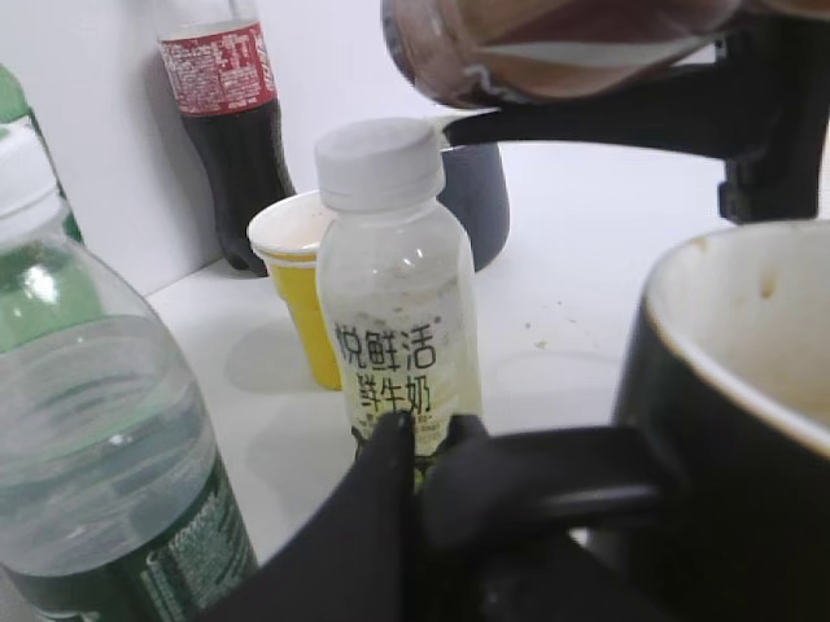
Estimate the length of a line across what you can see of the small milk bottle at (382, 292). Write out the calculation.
True span ≈ 5.2 cm
Edges: (320, 296), (472, 287)
Span in pixels = √((472 - 320)² + (296 - 287)²) = 152 px
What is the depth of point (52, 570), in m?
0.15
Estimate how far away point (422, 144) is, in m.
0.19
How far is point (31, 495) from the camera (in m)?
0.14
